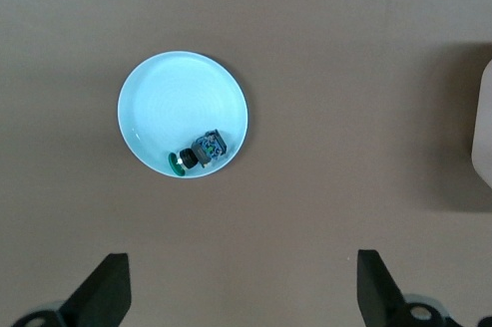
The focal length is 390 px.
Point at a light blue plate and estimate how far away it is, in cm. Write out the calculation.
Pixel: (180, 96)
Edges: (118, 115), (246, 115)
Size in the image = 246 − 118 = 128 px
True size ≈ 18.3 cm
Distance from the camera = focal length × true size / size in the image = 390 × 18.3 / 128 = 55.8 cm
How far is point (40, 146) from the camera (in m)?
0.58
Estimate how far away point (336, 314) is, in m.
0.64
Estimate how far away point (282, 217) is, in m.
0.60
